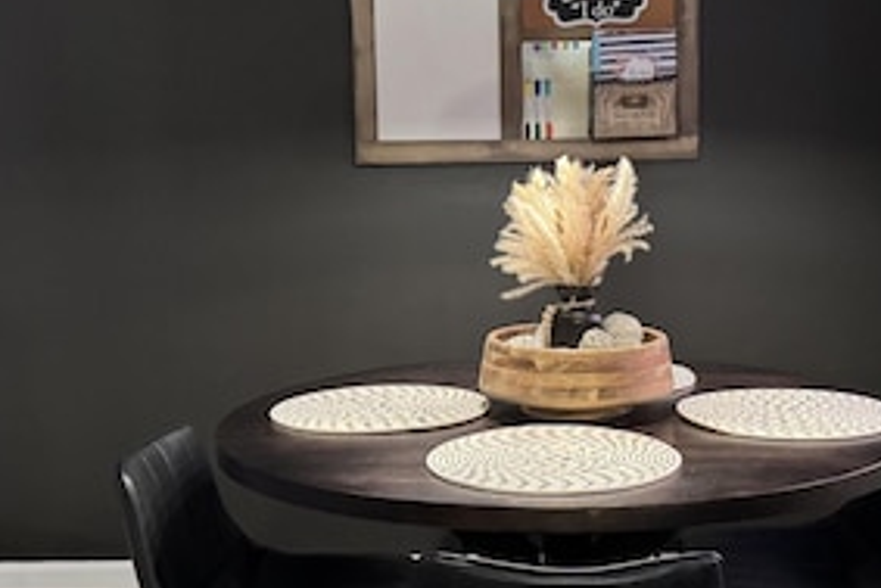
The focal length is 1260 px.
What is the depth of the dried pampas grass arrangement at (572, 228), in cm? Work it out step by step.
Endpoints: (498, 230), (654, 230)
Real size ≈ 27.7 cm
Size in pixels = 654 - 498 = 156 px
Depth = focal length × real size / size in pixels = 1260 × 27.7 / 156 = 223.7 cm
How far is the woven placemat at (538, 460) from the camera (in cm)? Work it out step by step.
Endpoints: (426, 460), (683, 460)
Real size ≈ 39.4 cm
Size in pixels = 683 - 426 = 257 px
Depth = focal length × real size / size in pixels = 1260 × 39.4 / 257 = 193.2 cm
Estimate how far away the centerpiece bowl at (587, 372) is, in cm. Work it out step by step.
Endpoints: (477, 369), (673, 375)
Real size ≈ 34.8 cm
Size in pixels = √((673 - 477)² + (375 - 369)²) = 196 px
Depth = focal length × real size / size in pixels = 1260 × 34.8 / 196 = 223.7 cm
